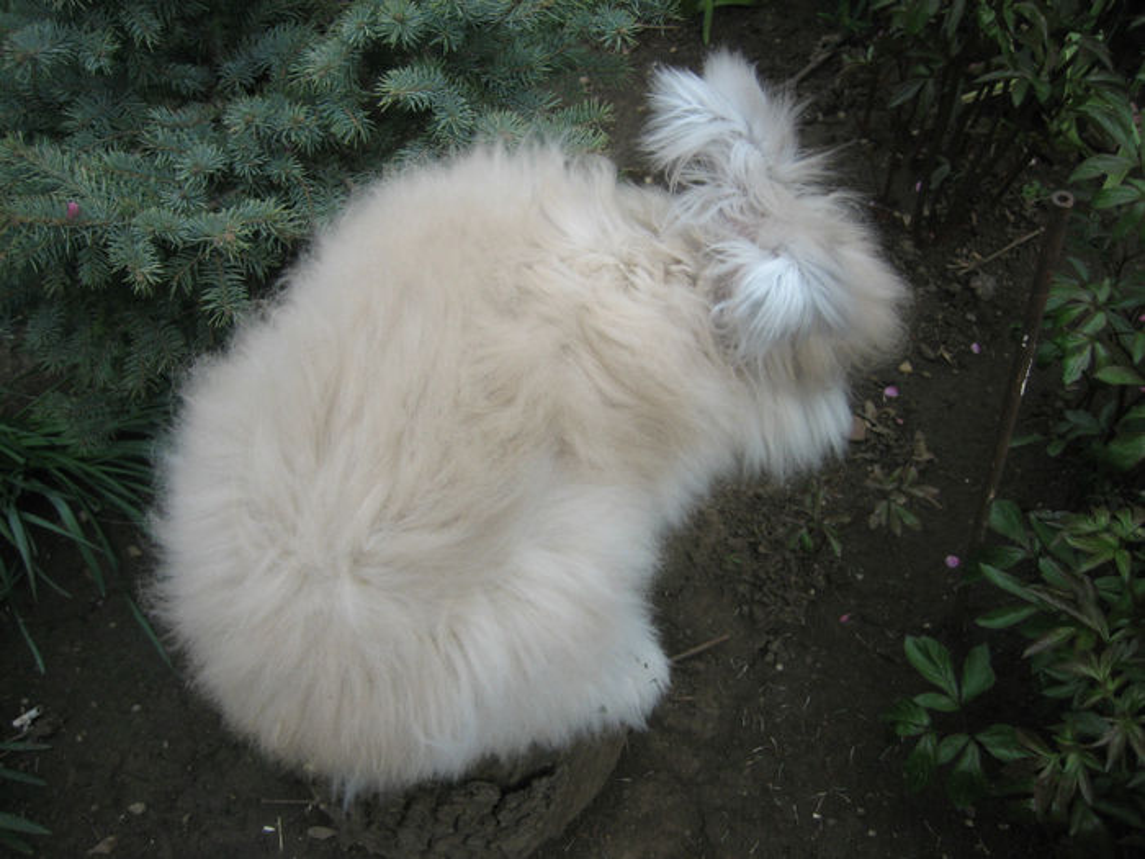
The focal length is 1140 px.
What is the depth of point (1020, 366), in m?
0.60
